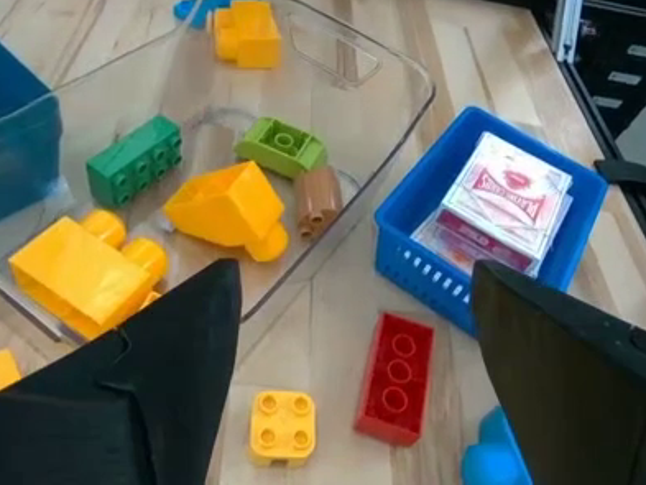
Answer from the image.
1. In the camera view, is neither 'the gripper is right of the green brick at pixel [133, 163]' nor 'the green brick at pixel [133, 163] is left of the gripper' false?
yes
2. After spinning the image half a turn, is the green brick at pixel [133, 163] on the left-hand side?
no
